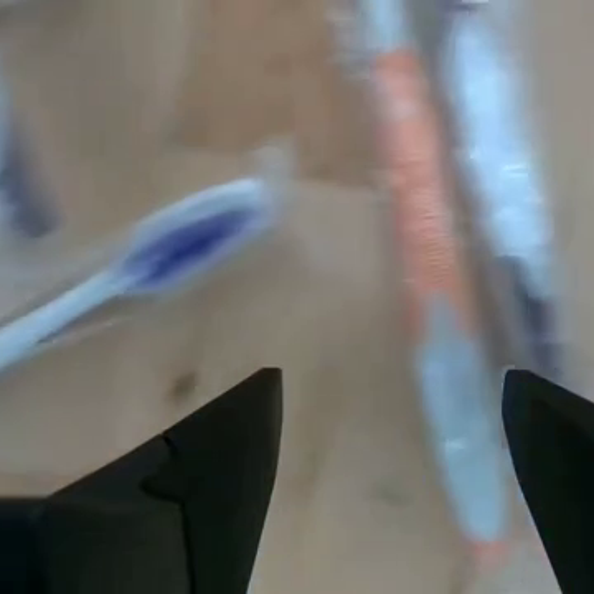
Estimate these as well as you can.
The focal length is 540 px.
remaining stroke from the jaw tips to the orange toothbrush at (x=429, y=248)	21 millimetres.
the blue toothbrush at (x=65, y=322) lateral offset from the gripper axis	Left: 67 millimetres.
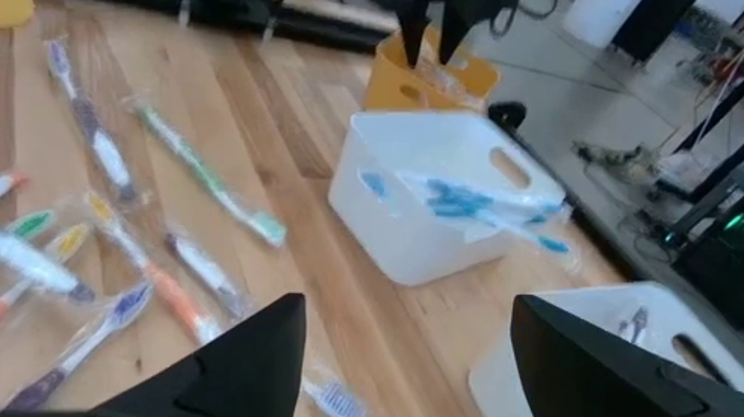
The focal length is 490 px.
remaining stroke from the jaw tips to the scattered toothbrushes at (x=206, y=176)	291 millimetres.
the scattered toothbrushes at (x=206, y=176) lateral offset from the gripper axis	Left: 138 millimetres.
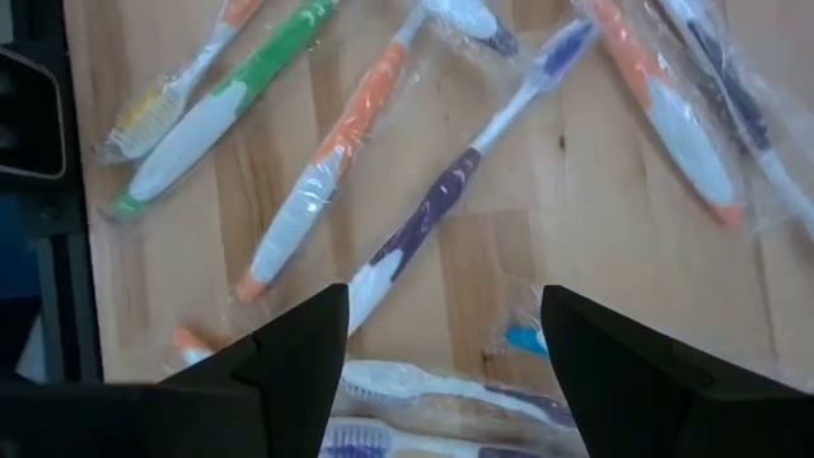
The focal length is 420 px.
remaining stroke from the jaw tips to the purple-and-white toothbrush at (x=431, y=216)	60 millimetres.
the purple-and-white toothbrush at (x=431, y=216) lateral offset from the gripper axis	Left: 1 millimetre.
